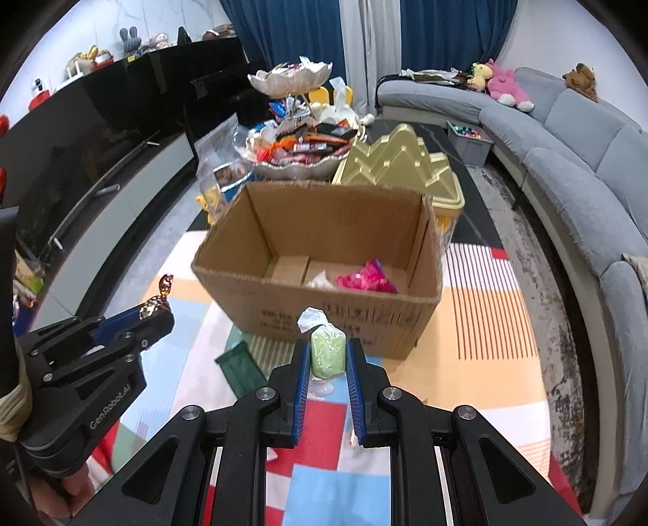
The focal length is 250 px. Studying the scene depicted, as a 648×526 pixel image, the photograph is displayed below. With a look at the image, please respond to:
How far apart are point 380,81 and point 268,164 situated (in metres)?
1.957

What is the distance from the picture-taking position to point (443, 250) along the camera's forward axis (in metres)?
0.400

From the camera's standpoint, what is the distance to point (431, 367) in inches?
11.35

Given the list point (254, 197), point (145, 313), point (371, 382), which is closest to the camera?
point (371, 382)

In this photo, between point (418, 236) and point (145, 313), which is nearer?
point (145, 313)

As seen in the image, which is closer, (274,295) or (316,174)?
(274,295)

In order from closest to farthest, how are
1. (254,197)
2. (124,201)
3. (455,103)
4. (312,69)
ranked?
(254,197)
(312,69)
(124,201)
(455,103)

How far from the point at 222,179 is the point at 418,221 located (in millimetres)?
340

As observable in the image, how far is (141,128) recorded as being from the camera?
3.717ft

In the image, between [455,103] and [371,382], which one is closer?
[371,382]

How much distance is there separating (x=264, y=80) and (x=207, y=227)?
1.155 feet

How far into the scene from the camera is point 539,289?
0.756 meters

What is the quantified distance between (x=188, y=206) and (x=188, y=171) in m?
0.383

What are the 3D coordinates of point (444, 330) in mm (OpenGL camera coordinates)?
(163, -72, -317)

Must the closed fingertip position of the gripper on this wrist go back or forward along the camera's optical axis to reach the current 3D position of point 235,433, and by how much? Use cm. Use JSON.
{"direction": "back", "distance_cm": 7.4}

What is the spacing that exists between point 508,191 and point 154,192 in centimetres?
214.2

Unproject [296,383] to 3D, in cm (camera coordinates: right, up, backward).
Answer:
(-1.1, -3.7, -8.1)

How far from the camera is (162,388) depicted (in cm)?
29.3

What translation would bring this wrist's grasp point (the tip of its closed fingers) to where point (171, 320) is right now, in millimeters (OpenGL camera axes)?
(-116, 6, -26)

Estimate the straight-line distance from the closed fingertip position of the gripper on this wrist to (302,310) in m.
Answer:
0.103

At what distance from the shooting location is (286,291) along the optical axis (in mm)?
207

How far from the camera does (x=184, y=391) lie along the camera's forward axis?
291 millimetres

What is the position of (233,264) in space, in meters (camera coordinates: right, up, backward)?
(-0.120, 0.018, -0.302)

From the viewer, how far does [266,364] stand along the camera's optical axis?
312mm

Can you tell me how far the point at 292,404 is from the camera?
0.072 m

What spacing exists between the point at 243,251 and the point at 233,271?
0.113 feet

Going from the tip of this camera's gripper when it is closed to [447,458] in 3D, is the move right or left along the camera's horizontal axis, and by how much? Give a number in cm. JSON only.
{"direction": "right", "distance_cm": 3.6}
